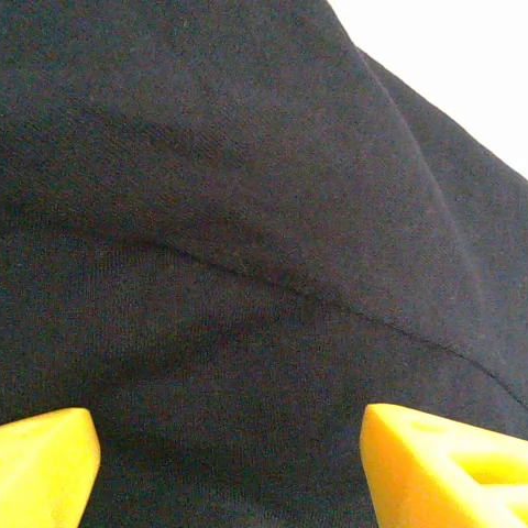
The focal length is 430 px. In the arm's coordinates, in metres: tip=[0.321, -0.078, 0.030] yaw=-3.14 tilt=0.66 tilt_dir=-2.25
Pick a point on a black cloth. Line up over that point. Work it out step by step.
Black cloth: pixel (205, 220)
Where the gripper would land: (215, 423)
Gap right in the image ≈ -0.004 m
Gap up in the image ≈ 0.045 m
Image right, in the arm's axes = (cos(yaw), sin(yaw)) = (cos(-3.14), sin(-3.14)) = (-1.000, -0.002)
Image up, in the arm's axes = (-sin(yaw), cos(yaw)) = (0.002, -1.000)
Move = gap right × image right + gap up × image up = -0.004 × (-1.000, -0.002) + 0.045 × (0.002, -1.000) = (0.004, -0.045) m
Goal = tip + move = (0.321, -0.078) + (0.004, -0.045) = (0.325, -0.123) m
Distance to move = √(0.004² + (-0.045)²) = 0.045 m
Lined up already (within 0.02 m)? 0.045 ≥ 0.02, so no
